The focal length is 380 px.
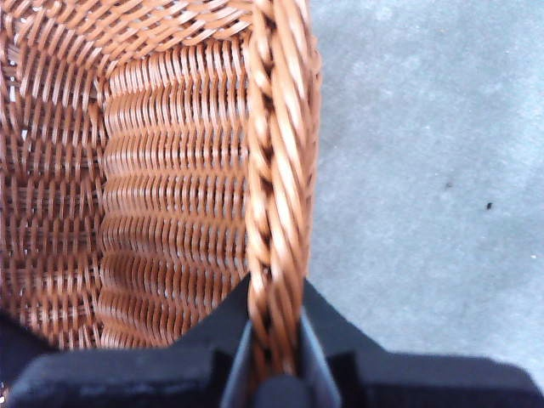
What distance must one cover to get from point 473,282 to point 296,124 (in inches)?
7.22

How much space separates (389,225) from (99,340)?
0.185 meters

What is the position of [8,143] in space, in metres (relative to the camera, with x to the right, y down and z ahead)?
(-0.144, -0.032, 0.205)

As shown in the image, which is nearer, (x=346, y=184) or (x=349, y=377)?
(x=349, y=377)

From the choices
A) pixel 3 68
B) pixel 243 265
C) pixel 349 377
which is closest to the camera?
pixel 349 377

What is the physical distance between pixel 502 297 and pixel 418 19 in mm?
179

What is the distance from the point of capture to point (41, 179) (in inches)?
8.48

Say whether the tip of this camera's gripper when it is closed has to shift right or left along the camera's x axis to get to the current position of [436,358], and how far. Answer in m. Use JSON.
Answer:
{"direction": "right", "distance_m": 0.023}

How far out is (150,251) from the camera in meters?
0.200

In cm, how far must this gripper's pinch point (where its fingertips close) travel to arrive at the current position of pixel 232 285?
4.3

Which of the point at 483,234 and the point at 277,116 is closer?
the point at 277,116

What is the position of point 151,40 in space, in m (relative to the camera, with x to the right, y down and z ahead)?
(-0.066, -0.084, 0.200)

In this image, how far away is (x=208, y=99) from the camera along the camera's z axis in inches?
7.43

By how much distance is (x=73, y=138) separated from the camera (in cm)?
22.6

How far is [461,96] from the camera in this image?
23.5 centimetres

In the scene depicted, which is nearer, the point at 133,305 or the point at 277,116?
the point at 277,116

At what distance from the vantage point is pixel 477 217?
223 mm

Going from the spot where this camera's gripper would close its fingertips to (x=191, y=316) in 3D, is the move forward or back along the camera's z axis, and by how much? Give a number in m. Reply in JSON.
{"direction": "forward", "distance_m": 0.047}

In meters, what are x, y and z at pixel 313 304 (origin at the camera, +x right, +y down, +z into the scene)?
(0.009, 0.027, 0.102)

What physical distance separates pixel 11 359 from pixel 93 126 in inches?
5.16

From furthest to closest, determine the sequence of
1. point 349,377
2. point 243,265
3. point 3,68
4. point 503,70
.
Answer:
1. point 503,70
2. point 3,68
3. point 243,265
4. point 349,377

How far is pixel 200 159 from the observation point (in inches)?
7.38

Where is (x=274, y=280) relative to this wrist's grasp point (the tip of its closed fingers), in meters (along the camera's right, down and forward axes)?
(-0.001, -0.009, -0.049)

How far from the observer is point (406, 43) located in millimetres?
251

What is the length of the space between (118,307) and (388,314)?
0.513ft

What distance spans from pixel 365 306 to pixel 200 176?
13.1 centimetres

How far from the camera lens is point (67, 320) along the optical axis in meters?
0.216
